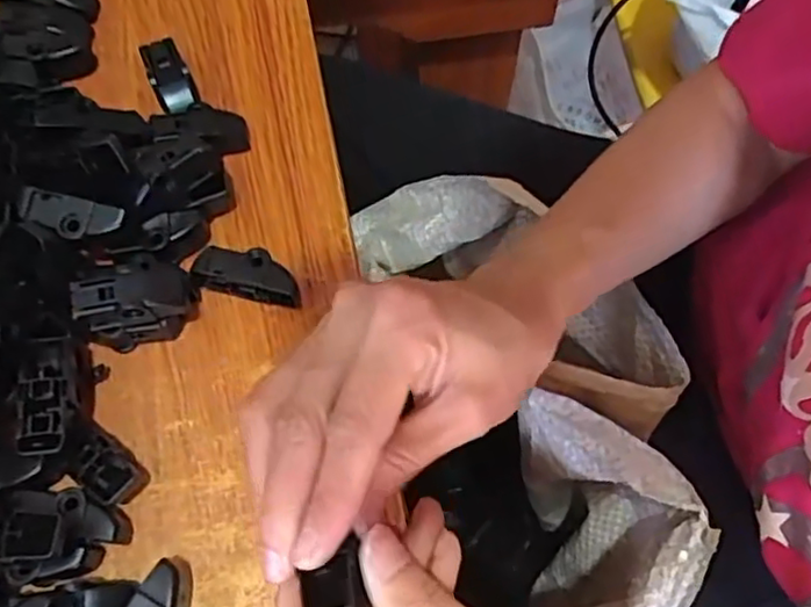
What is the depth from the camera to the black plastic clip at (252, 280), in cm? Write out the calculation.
Edges: (190, 266), (300, 292)
Actual span across the view ≈ 5.0 cm
Span in pixels = √((300 − 190)² + (292 − 266)²) = 113 px
Focal length ≈ 720 px
Depth = focal length × actual span ÷ span in pixels = 720 × 5.0 ÷ 113 = 31.9 cm
